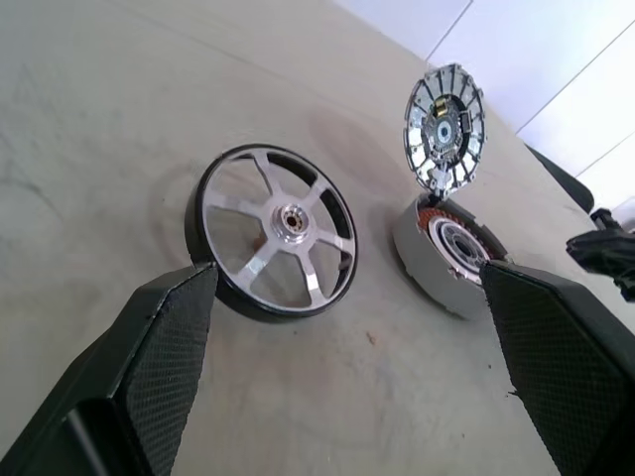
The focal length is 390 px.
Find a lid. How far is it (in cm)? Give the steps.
Pixel: (444, 133)
Opposite edges: (444, 65), (444, 197)
Size in pixels = 197 - 65 = 132 px
Real size: about 9.3 cm
Distance from the camera = focal length * real size / size in pixels = 390 * 9.3 / 132 = 27.5 cm
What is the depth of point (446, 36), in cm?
74.3
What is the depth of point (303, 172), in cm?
19.9
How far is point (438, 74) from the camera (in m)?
0.269
